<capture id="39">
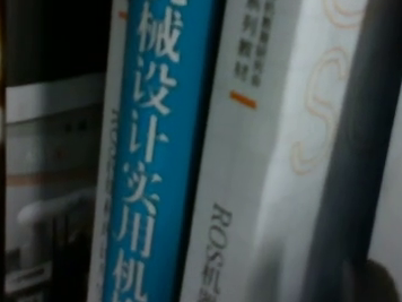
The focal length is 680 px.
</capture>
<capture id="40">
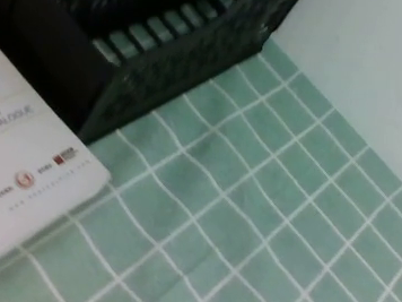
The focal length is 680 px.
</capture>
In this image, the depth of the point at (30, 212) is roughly 38.9 centimeters.
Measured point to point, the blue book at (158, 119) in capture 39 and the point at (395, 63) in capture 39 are 4.6 centimeters apart.
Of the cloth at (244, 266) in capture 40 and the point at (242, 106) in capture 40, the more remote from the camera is the point at (242, 106) in capture 40.
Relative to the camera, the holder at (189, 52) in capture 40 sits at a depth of 49.1 centimeters.
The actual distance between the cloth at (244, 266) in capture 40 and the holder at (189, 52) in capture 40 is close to 16.4 centimeters.
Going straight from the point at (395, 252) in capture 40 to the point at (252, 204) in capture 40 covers 15.1 centimeters.
